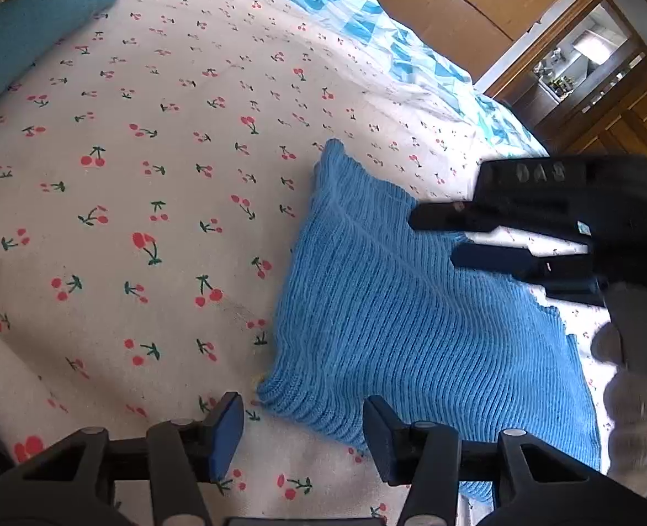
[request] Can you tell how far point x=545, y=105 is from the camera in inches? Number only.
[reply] 167.9
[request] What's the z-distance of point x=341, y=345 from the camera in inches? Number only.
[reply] 8.0
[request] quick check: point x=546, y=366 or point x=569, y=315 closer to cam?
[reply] point x=546, y=366
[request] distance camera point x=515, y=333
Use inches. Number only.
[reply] 11.5
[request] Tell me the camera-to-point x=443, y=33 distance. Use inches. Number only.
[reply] 78.2
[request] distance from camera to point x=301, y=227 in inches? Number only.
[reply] 10.5
